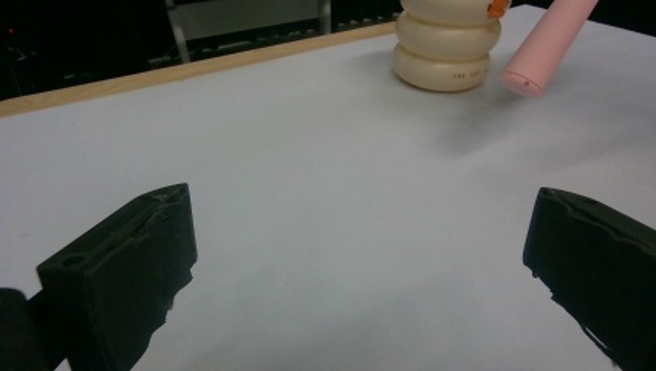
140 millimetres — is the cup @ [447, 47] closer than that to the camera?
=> no
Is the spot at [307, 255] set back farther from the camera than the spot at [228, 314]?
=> yes
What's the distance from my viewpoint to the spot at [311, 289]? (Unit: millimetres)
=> roughly 182 millimetres
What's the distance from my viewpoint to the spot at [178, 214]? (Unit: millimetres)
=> roughly 77 millimetres
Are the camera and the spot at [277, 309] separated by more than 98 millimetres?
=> yes
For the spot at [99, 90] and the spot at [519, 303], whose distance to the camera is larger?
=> the spot at [99, 90]
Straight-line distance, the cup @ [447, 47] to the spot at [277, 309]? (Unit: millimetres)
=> roughly 275 millimetres
